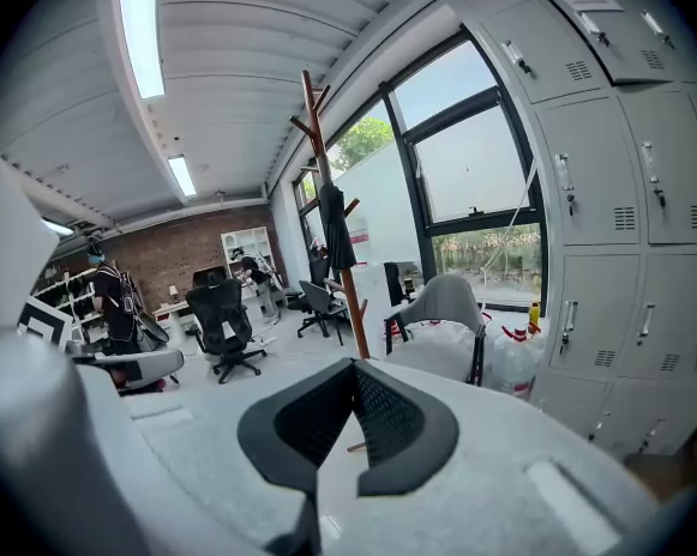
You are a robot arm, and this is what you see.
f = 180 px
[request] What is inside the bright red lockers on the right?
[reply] The lockers on the right are pale grey, not bright red, and the ones in view are closed, so their contents can't be seen.
[request] is the spot at (x=485, y=252) nearer to camera compared to the umbrella at (x=332, y=225)
[reply] No
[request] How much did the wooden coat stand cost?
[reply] I can't tell its price from a photo.
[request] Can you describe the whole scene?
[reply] This is a bright indoor room with office chairs, a wooden coat stand, large windows and a wall of pale lockers. Two people are towards the back left, near a brick wall and some shelves. A dark gripper is in the foreground at the bottom.
